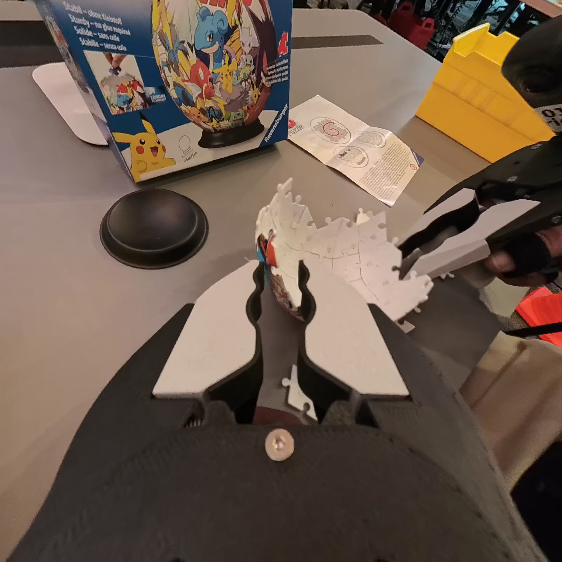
Q1. camera to pixel (339,20) distance pls
In centimetres, please. Just the number.
A1. 60.7

Q2. camera to pixel (192,375) distance pls
In centimetres, please. Just the number.
A2. 6.7

Q3. camera to pixel (560,1) distance pls
In centimetres, please. Just the number.
A3. 116.9

Q4. camera to pixel (79,522) distance pls
In centimetres, please. Just the number.
A4. 3.9

Q5. camera to pixel (42,98) distance pls
In centimetres, please. Just the number.
A5. 27.1

Q6. camera to pixel (308,77) distance pls
In centimetres, please. Just the number.
A6. 42.7

Q7. For the log: distance between pixel (192,375) and pixel (42,98) (centimetres)? Just the number.
A7. 39.9

Q8. How far does pixel (526,66) sit from pixel (339,20) (centimetres)? Just the number.
A8. 70.2

